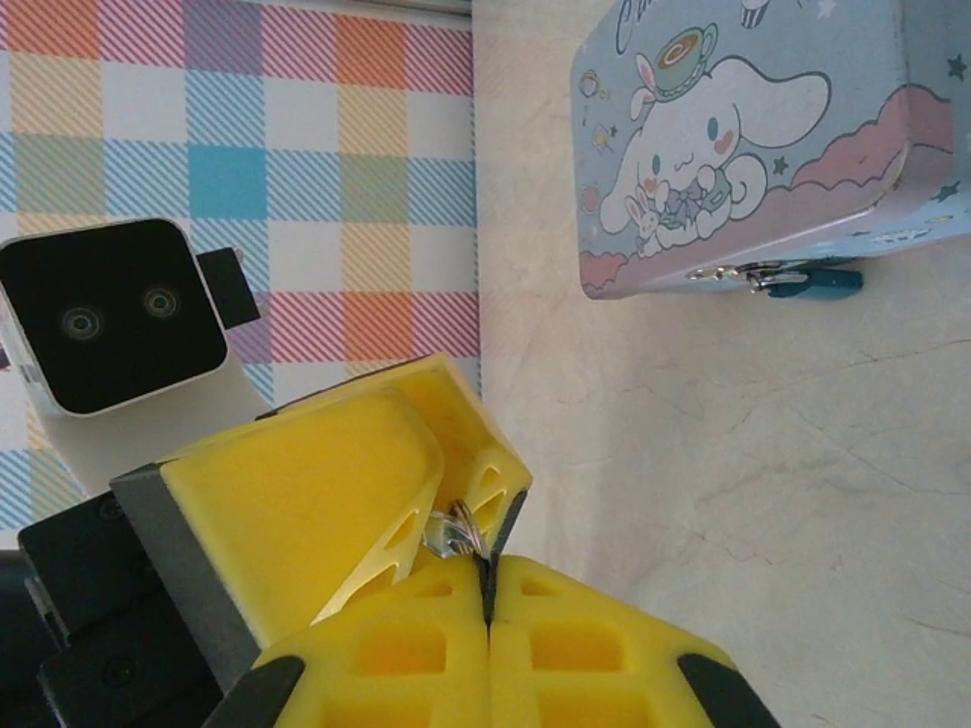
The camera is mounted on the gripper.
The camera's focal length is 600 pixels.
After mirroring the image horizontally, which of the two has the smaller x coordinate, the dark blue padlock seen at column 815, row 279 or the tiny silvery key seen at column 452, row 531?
The dark blue padlock

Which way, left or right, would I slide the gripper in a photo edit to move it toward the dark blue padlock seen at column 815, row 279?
Right

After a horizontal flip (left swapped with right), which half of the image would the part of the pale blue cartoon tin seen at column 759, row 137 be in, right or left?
Left

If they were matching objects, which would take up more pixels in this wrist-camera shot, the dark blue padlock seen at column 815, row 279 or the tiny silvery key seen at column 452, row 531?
The tiny silvery key

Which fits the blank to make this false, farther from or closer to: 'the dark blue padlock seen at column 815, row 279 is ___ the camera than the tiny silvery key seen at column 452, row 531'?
Closer to

